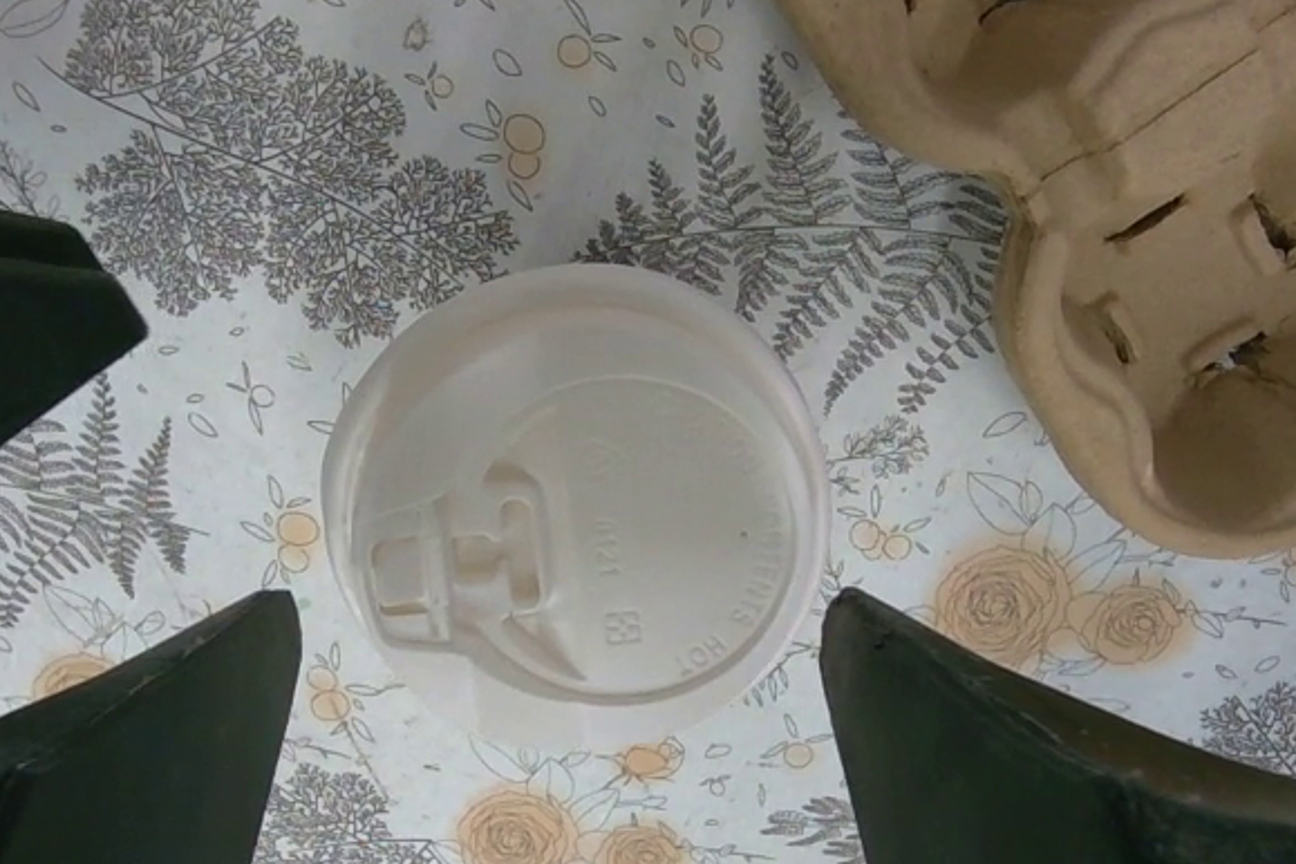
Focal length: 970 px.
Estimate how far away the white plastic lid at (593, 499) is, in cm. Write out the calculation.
Physical span ≈ 8.3 cm
Edges: (358, 617), (801, 396)
Span in the image = sqrt((801 - 358)^2 + (617 - 396)^2) = 495 px
Distance from the camera = focal length * physical span / span in the image = 970 * 8.3 / 495 = 16.3 cm
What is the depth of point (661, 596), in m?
0.167
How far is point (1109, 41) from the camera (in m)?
0.193
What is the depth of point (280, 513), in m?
0.293
